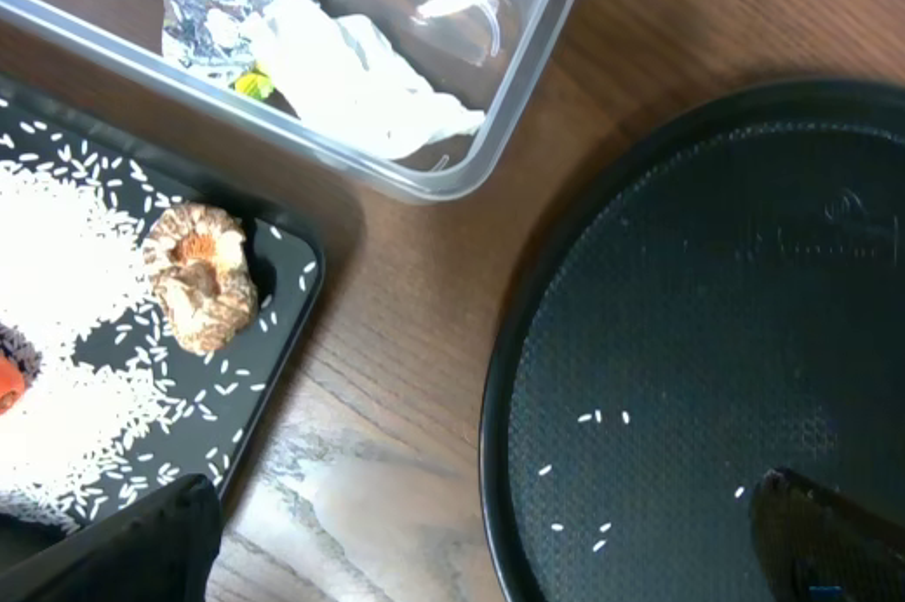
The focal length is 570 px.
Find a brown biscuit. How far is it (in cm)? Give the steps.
Location: (202, 274)
Opposite edges: (182, 202), (217, 349)
Span in the image = √((217 − 182)² + (349 − 202)²) = 151 px
Real span ≈ 6.6 cm
Distance from the camera = focal length × real span ÷ span in the image = 570 × 6.6 ÷ 151 = 24.9 cm
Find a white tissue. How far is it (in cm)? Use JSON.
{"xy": [362, 84], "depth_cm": 24.4}
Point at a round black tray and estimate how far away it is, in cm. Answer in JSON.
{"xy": [597, 420], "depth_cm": 27.9}
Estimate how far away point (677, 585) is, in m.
0.28
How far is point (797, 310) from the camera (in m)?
0.29
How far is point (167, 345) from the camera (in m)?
0.26
